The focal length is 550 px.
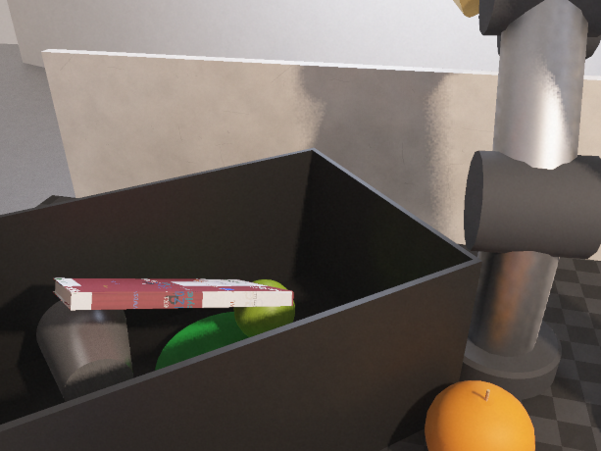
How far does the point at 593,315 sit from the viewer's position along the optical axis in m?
0.629

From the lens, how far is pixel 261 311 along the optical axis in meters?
0.537

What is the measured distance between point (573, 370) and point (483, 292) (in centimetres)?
14.2

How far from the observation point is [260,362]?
0.354 meters

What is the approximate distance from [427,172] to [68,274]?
1.646 ft

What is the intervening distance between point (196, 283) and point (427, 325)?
0.207 metres

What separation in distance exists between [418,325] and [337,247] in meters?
0.210

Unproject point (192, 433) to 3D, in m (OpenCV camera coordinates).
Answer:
(-0.070, 0.135, 0.354)

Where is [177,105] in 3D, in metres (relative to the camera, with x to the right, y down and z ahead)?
(-0.188, -0.184, 0.840)

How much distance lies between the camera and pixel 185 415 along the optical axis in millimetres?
344

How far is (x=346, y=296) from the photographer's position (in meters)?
0.627

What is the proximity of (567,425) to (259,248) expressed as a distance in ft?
1.163

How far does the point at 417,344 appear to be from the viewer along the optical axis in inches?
16.90

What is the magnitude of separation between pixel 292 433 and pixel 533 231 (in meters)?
0.246

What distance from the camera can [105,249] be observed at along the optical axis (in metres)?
0.547

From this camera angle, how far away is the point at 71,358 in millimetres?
468

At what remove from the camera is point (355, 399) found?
1.387 ft

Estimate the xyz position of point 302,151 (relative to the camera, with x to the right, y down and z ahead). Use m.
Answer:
(0.002, -0.082, 0.610)
